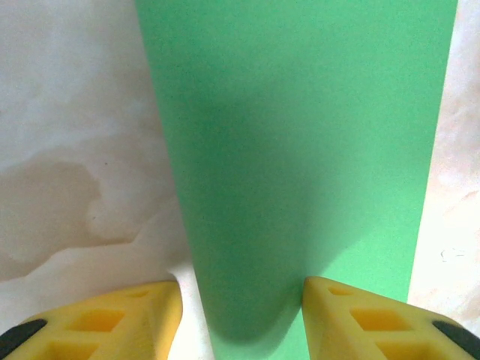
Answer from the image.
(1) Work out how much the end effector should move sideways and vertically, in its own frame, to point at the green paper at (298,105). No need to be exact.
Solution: Right 2cm / up 6cm.
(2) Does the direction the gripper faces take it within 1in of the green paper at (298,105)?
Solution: No
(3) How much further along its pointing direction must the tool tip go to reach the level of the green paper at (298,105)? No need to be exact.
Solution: 1cm.
